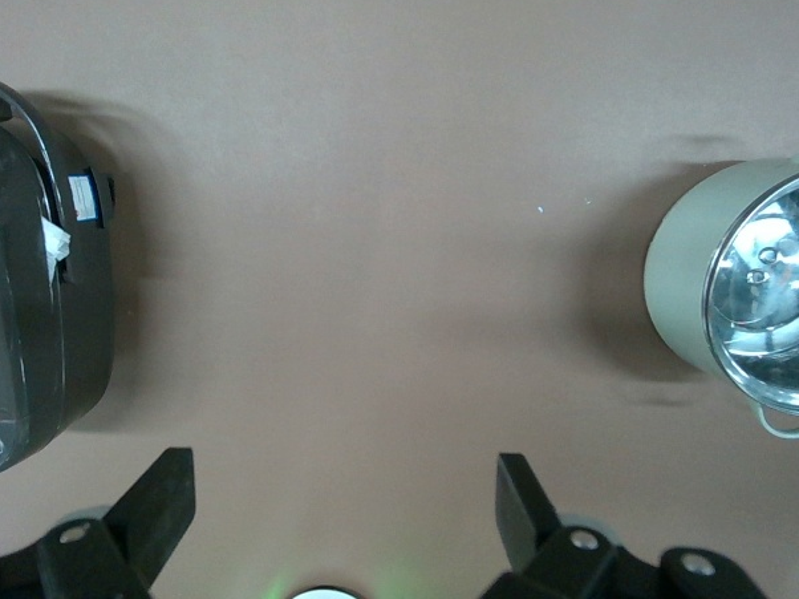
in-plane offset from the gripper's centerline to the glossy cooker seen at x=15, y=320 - Left by 30.4 centimeters / up by 0.8 centimeters.
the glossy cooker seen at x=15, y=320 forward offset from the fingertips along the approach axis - 27.7 centimeters.
